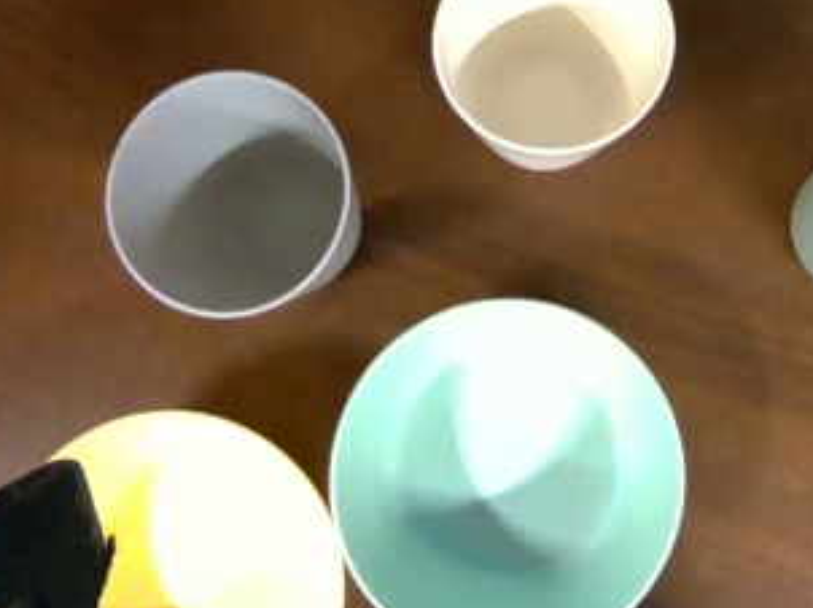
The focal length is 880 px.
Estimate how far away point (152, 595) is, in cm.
33.1
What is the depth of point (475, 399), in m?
0.343
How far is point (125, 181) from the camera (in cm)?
27.7
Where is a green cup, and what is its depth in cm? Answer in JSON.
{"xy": [510, 464], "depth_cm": 34.0}
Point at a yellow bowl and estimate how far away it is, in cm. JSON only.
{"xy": [222, 601], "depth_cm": 33.1}
